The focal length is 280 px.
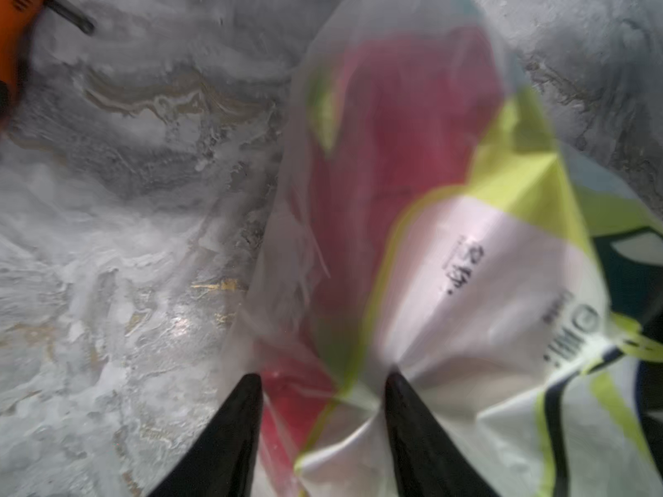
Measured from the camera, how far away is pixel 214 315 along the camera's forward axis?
0.555 ft

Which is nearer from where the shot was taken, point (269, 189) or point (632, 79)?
point (269, 189)

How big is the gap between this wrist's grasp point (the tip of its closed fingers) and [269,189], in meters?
0.106

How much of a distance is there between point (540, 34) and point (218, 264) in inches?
9.97

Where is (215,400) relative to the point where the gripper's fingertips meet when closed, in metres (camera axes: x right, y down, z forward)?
(-0.074, 0.046, 0.087)

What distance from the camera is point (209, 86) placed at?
0.453 feet

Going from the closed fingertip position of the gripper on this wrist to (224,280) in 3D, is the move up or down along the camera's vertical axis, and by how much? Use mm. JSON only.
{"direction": "up", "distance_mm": 29}

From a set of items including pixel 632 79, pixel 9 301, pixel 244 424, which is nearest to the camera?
pixel 244 424

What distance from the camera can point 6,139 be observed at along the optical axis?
0.395 feet

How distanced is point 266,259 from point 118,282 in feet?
0.259

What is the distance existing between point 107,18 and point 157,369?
172 mm

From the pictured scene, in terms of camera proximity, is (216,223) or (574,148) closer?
(216,223)

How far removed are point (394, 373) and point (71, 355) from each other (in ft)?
0.571

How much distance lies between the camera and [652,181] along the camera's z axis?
0.252m

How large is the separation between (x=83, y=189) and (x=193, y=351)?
4.00 inches

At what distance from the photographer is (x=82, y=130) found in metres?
0.127

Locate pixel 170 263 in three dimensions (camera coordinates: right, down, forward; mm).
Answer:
(-90, 7, 154)

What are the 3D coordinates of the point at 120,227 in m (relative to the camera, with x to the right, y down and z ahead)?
(-0.110, -0.010, 0.142)

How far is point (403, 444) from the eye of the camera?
0.076 metres

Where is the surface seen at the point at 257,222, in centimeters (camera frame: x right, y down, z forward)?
(-4.4, -1.5, 16.3)

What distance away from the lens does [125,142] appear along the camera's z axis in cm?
13.3

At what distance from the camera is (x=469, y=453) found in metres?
0.109

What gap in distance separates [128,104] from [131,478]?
21.2cm

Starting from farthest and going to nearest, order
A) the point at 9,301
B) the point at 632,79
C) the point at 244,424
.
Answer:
1. the point at 632,79
2. the point at 9,301
3. the point at 244,424

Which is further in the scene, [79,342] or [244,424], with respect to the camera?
[79,342]

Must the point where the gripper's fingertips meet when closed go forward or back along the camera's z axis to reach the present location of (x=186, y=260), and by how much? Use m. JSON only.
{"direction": "forward", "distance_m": 0.059}

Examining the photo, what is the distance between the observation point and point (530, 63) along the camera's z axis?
187 mm
